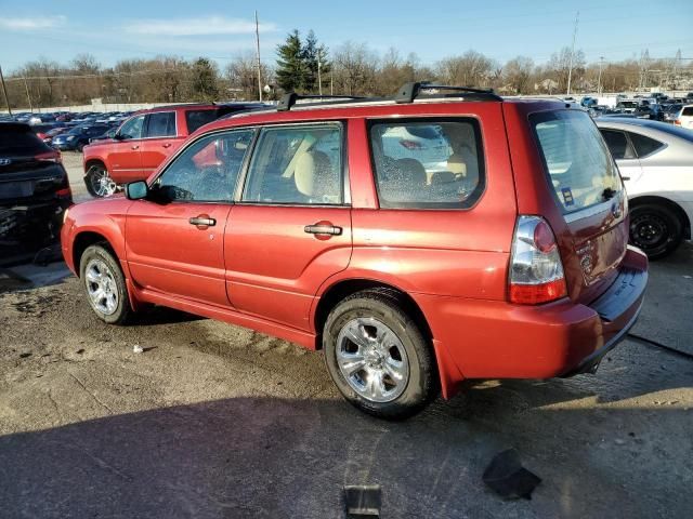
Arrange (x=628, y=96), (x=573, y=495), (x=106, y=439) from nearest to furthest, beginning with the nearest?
(x=573, y=495) → (x=106, y=439) → (x=628, y=96)

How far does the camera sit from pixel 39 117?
57.8 m

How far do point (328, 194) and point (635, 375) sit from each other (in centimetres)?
245

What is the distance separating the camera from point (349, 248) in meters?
3.07

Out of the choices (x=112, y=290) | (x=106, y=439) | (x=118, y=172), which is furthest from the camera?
(x=118, y=172)

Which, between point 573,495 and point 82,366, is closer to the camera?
point 573,495

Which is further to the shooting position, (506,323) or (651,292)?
(651,292)

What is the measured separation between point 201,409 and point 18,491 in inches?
41.4

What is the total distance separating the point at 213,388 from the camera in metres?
3.68

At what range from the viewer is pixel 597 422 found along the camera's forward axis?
10.3ft

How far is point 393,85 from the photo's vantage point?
65.0 metres

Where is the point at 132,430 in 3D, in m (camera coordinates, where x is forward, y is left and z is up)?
(3.18, 1.27, -1.02)

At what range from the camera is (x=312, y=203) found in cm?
332

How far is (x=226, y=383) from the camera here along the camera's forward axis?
3.74 m

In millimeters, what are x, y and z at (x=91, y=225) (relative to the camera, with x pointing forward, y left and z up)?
(4645, 2218, 297)

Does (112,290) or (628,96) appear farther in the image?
(628,96)

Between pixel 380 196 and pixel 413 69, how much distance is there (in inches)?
2610

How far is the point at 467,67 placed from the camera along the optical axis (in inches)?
2918

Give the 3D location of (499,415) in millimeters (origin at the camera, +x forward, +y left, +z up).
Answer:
(3244, -931, -951)

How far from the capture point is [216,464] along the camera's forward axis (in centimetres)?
287

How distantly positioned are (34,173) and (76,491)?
5.49 metres

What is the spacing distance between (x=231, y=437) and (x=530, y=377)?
170cm

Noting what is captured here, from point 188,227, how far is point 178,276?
43cm
